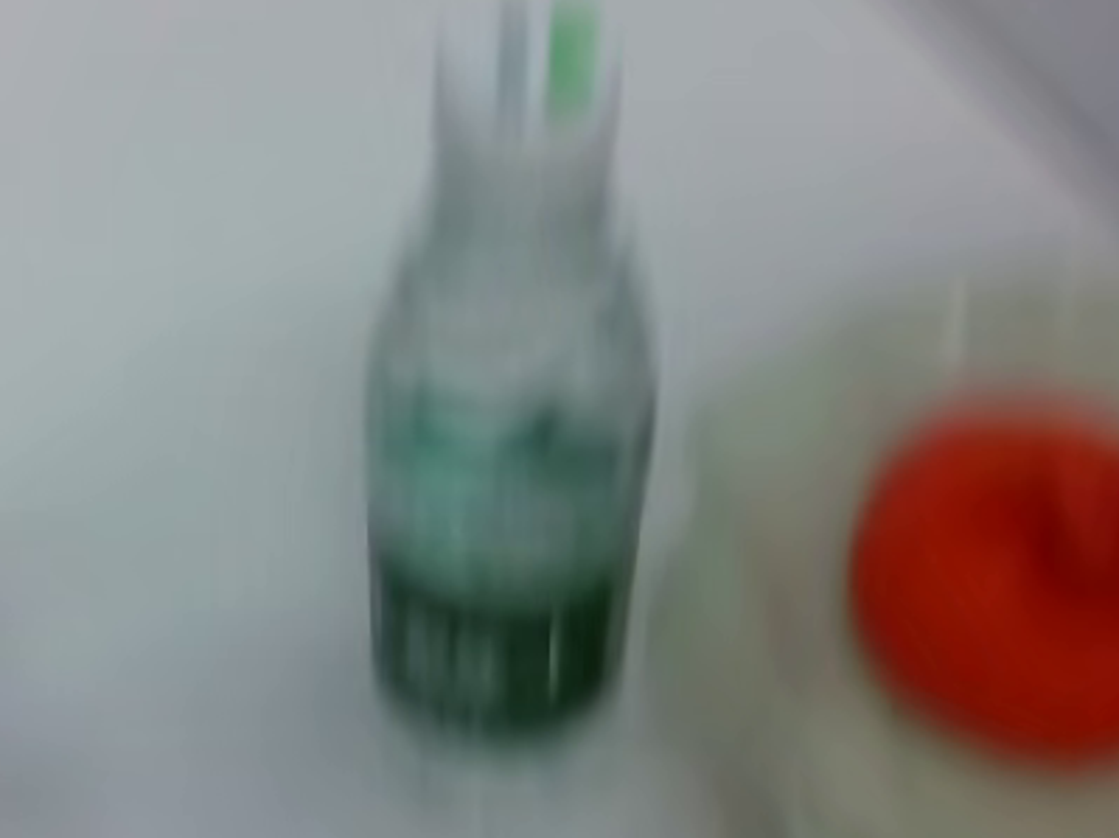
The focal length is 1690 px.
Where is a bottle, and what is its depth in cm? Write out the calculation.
Pixel: (509, 486)
Edge pixels: (368, 372), (652, 372)
Span in the image = 652 - 368 = 284 px
Actual span ≈ 5.6 cm
Distance = focal length · actual span / span in the image = 1690 · 5.6 / 284 = 33.3 cm
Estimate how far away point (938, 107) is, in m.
0.535
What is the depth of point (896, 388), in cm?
41.3
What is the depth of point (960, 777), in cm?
38.2
